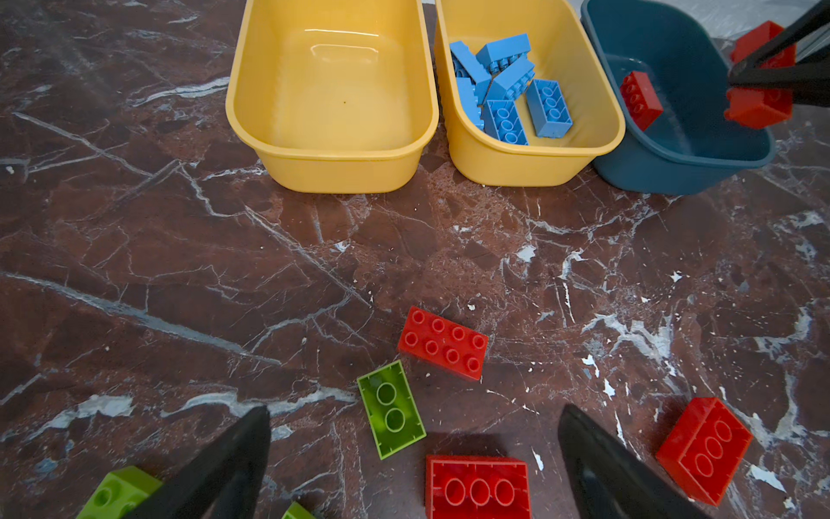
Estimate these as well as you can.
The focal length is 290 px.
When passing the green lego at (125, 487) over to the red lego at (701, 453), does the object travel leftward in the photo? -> No.
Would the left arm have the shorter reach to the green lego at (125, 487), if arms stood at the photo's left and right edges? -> Yes.
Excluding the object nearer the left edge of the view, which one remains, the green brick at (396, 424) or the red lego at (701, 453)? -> The red lego.
